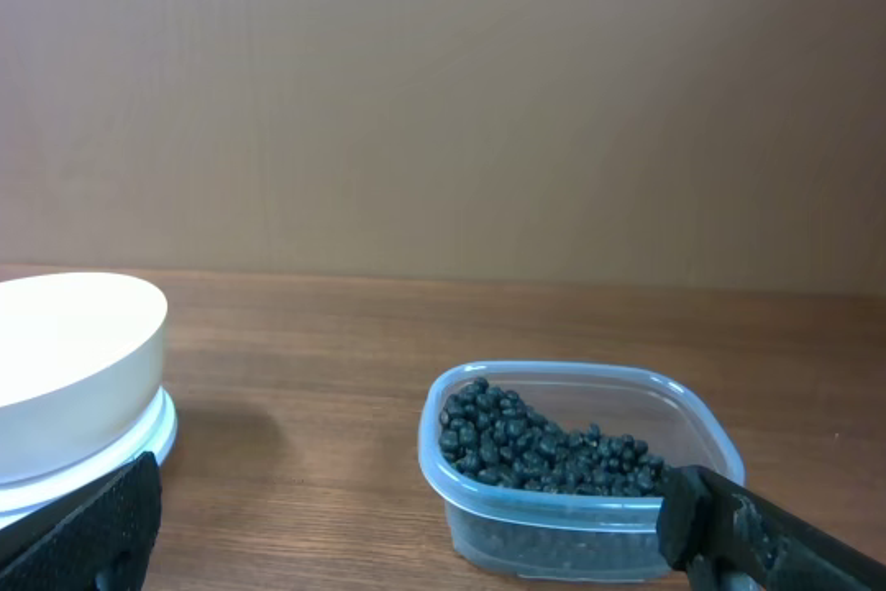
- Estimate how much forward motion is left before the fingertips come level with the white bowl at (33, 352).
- About 25.2 cm
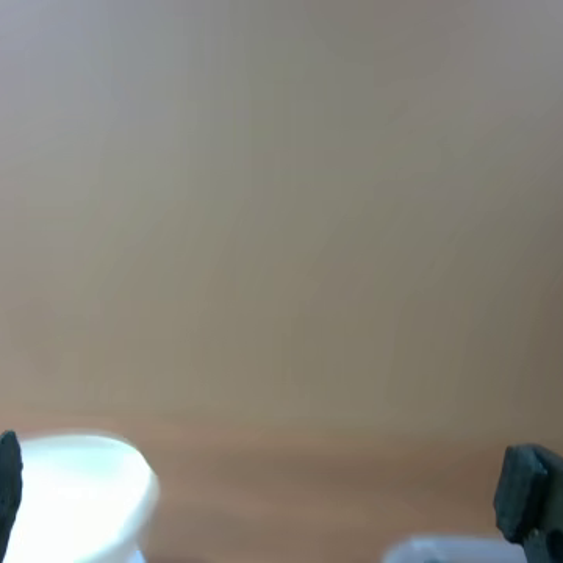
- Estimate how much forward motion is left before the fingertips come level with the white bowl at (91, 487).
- About 24.5 cm
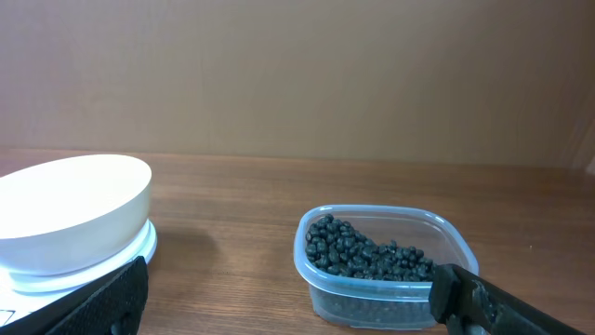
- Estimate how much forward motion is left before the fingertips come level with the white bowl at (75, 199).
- About 25.2 cm
